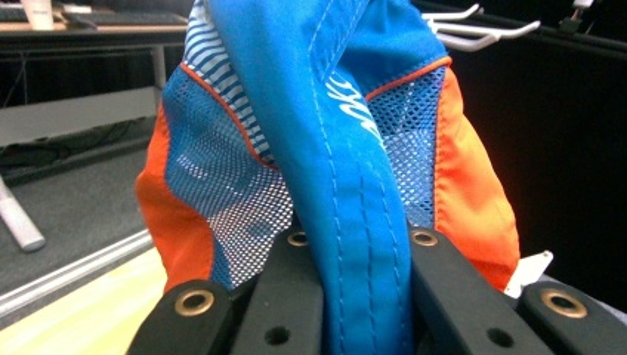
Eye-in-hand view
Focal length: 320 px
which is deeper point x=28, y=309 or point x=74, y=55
point x=74, y=55

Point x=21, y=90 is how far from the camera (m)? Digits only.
1.502

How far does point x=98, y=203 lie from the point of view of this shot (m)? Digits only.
1.484

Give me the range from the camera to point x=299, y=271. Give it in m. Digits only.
0.069

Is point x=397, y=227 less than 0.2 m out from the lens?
yes

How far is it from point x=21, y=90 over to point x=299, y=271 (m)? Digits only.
2.030

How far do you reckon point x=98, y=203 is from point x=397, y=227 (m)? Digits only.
1.745

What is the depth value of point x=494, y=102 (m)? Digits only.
1.028

